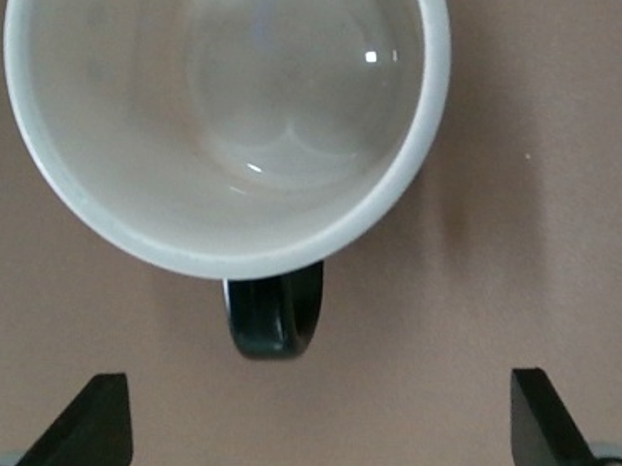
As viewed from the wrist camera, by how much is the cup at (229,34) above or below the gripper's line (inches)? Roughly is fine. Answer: up: 4
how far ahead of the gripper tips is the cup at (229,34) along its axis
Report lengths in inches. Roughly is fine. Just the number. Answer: 3
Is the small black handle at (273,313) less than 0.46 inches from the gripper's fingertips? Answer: no
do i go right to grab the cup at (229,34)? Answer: no
